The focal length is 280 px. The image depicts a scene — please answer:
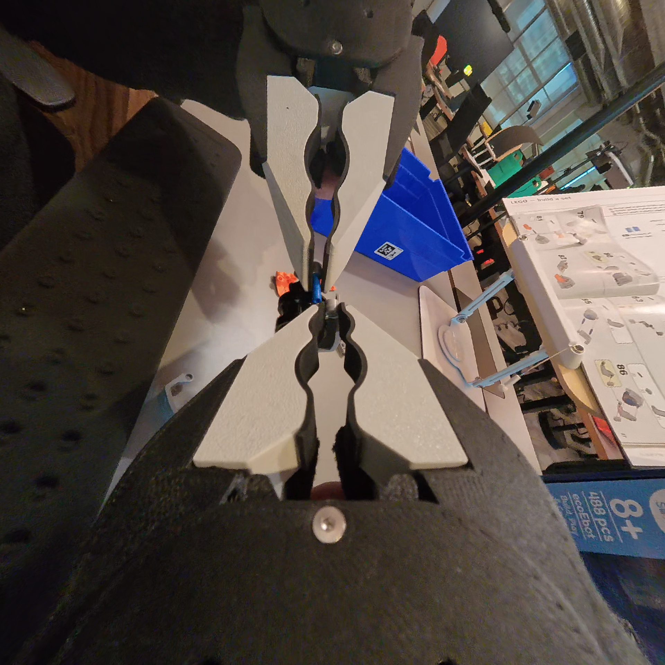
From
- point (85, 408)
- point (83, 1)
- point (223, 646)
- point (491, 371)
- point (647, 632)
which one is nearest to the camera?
point (223, 646)

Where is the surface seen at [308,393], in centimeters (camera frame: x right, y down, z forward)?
(-0.7, 1.8, 8.1)

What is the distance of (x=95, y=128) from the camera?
1.872 ft

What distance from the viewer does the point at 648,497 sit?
0.250m

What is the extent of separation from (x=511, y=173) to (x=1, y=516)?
357.5cm

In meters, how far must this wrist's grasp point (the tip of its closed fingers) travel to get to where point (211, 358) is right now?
0.135

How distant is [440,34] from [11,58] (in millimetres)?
6293

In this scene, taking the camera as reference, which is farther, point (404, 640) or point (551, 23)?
point (551, 23)

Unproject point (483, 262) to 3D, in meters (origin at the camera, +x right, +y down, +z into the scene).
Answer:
(1.429, -0.666, 2.636)

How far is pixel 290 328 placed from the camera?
11.0 centimetres

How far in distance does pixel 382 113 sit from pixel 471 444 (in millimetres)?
156

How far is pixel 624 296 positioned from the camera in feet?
1.189

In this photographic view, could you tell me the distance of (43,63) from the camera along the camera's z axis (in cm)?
38.9

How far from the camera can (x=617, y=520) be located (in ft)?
0.857

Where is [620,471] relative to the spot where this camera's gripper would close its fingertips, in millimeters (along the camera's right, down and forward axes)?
(279, 150, 118)

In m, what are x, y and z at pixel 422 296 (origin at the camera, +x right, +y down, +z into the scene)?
(0.170, -0.068, 0.524)

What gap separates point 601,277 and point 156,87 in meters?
0.539

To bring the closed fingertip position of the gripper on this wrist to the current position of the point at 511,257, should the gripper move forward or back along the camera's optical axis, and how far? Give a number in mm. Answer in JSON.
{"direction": "forward", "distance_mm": 282}

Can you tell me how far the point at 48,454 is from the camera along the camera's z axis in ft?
0.461

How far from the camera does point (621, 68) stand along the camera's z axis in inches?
169.69

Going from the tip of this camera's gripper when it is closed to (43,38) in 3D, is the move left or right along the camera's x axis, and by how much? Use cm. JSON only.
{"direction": "left", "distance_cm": 23.0}

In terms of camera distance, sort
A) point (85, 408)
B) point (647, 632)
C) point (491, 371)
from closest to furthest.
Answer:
point (85, 408)
point (647, 632)
point (491, 371)

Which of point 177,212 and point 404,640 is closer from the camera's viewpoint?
point 404,640

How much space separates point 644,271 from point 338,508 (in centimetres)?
52.1

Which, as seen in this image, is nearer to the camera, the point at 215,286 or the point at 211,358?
the point at 211,358

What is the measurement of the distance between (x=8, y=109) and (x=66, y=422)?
0.198 metres

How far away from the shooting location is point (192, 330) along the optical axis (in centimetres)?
23.3
